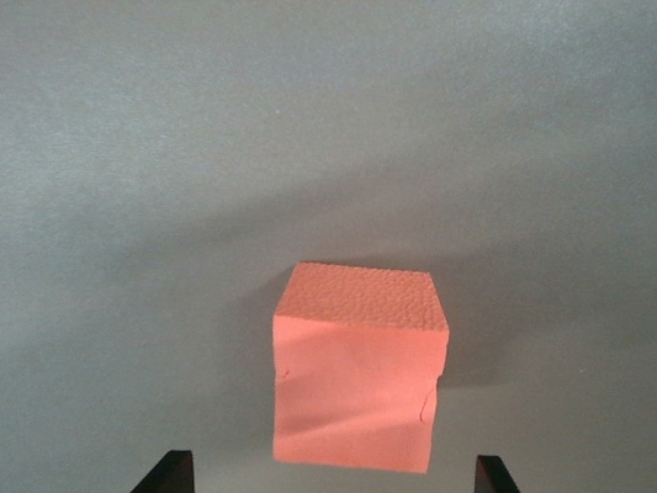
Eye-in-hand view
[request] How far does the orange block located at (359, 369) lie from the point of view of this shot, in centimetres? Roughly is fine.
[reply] It's 16 centimetres away.
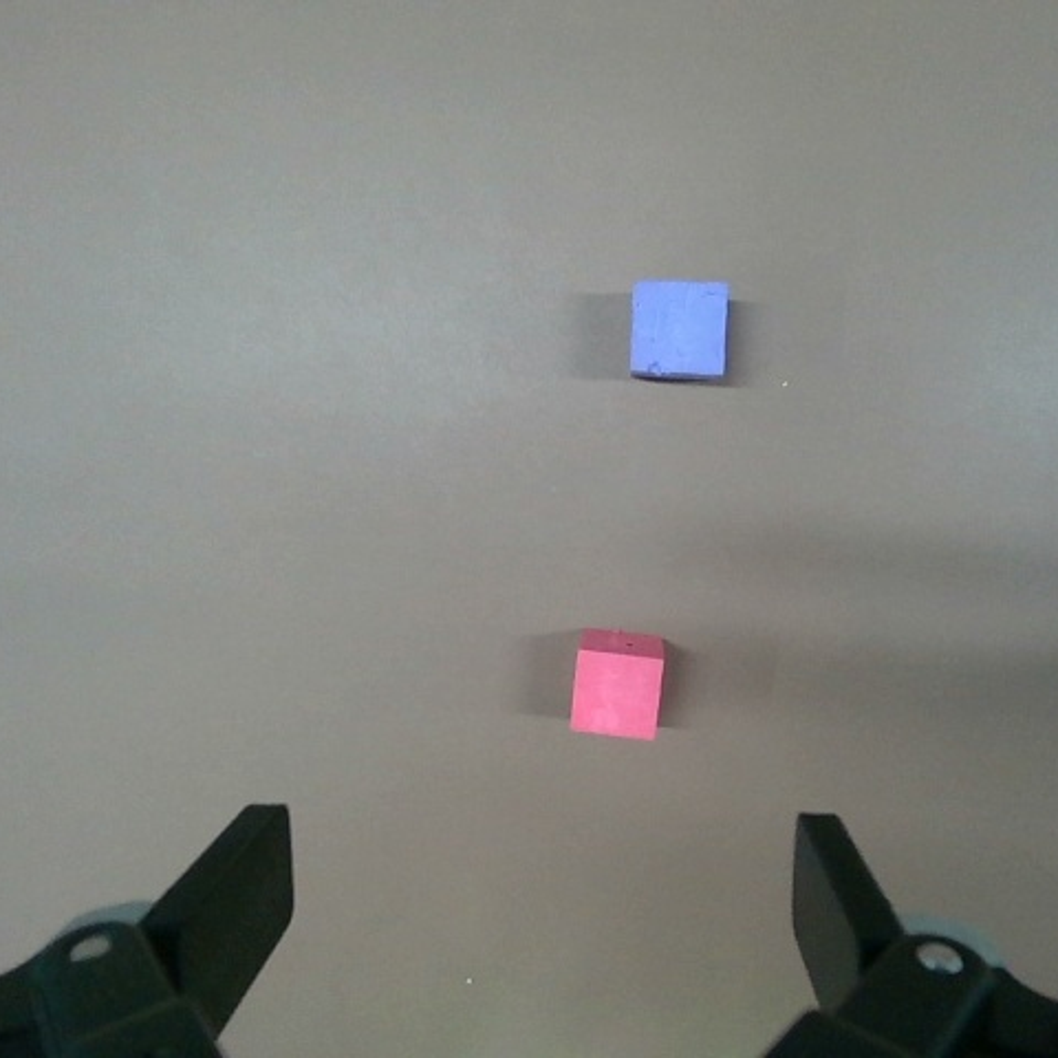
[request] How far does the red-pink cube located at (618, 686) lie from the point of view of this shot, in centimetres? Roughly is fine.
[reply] It's 59 centimetres away.
